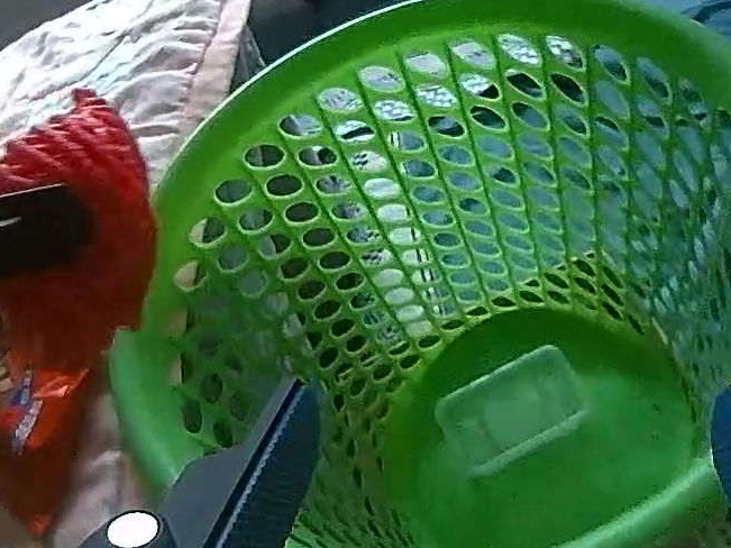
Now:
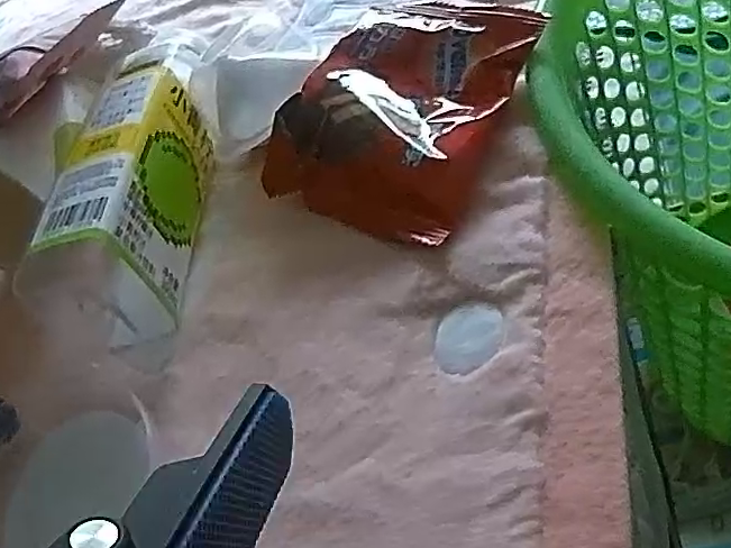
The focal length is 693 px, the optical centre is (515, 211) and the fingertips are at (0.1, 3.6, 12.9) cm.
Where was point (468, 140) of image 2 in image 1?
[59, 421]
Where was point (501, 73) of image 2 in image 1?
[88, 337]
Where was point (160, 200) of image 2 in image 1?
out of view
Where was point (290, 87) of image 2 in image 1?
out of view
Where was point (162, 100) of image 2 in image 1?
out of view
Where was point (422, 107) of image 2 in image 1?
[33, 381]
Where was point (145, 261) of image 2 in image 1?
out of view
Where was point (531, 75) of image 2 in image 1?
[112, 339]
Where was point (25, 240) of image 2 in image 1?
out of view
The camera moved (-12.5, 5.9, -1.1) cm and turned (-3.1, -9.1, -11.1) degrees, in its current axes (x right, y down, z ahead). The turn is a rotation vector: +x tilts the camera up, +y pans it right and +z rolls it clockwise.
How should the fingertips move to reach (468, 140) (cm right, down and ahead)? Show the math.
Same point in image 1: (59, 421)
Lens distortion: too large to triangulate
Estimated depth ≈ 24.1 cm
Right of the camera = (x - centre x) · depth / focal length = (468 - 515) · 24.1 / 693 = -1.6 cm
Down from the camera = (y - centre y) · depth / focal length = (140 - 211) · 24.1 / 693 = -2.5 cm
From the fingertips = (right, down, depth) - fingertips = (-1.6, -2.5, 24.1) - (0.1, 3.6, 12.9) = (-1.7, -6.1, 11.2) cm
Is that point where the fingertips would close? no
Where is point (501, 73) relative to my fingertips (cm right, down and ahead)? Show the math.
Same point in image 1: (88, 337)
Lens distortion: too large to triangulate
Estimated depth ≈ 26.1 cm
Right of the camera = (x - centre x) · depth / focal length = (501 - 515) · 26.1 / 693 = -0.5 cm
Down from the camera = (y - centre y) · depth / focal length = (73 - 211) · 26.1 / 693 = -5.2 cm
From the fingertips = (right, down, depth) - fingertips = (-0.5, -5.2, 26.1) - (0.1, 3.6, 12.9) = (-0.6, -8.8, 13.2) cm
Is that point where the fingertips would close? no
